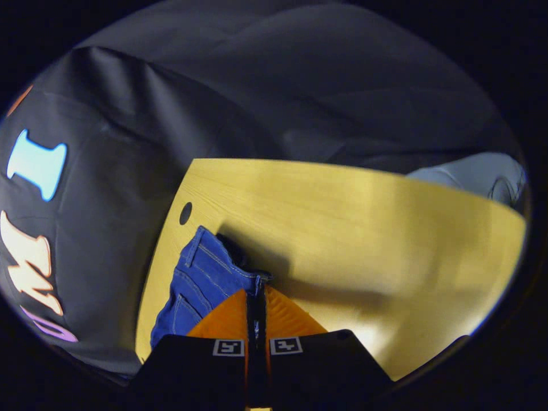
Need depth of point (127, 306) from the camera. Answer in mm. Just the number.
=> 402
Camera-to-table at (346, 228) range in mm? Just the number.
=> 138
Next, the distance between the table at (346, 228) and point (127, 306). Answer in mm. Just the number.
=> 750
